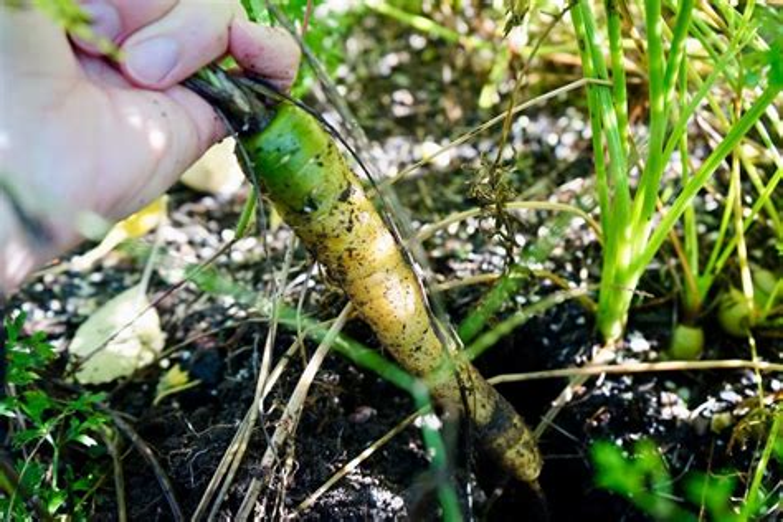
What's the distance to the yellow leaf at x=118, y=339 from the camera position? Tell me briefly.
Depth: 619 millimetres.
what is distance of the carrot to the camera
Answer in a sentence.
It's 496 millimetres away.
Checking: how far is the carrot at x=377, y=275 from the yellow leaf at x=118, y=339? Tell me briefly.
Roughly 166 millimetres.
